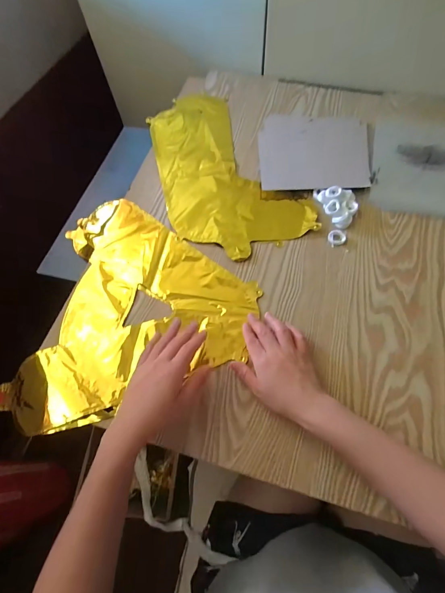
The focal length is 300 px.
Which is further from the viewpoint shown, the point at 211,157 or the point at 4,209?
the point at 4,209

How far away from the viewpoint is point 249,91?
704 mm

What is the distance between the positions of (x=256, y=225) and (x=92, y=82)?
783mm

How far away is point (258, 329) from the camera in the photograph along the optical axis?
1.314ft

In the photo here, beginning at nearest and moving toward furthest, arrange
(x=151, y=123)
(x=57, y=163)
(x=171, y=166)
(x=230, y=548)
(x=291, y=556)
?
(x=291, y=556), (x=230, y=548), (x=171, y=166), (x=151, y=123), (x=57, y=163)

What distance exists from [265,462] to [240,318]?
7.40 inches

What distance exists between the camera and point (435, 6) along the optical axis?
2.082 feet

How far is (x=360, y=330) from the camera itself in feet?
1.40

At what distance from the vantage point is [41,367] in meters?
0.41

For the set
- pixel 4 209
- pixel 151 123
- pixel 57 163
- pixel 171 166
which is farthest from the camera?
pixel 57 163

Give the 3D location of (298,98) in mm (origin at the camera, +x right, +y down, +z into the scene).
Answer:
(174, -455, 685)

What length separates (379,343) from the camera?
41.8cm

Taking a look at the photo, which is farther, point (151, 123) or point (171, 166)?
point (151, 123)

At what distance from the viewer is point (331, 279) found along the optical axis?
467 mm

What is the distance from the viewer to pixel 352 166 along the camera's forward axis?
0.57 meters

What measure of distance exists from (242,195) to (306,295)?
23.2 cm

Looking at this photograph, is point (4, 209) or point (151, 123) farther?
point (4, 209)

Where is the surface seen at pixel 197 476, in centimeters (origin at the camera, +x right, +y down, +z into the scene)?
(-5.3, 38.0, 62.7)

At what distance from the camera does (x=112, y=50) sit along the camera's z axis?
2.762 feet

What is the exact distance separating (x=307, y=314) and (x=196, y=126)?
0.49 meters

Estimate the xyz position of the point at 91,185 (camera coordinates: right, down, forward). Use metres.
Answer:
(-0.272, -0.231, 0.618)

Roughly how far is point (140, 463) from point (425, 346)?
759 millimetres
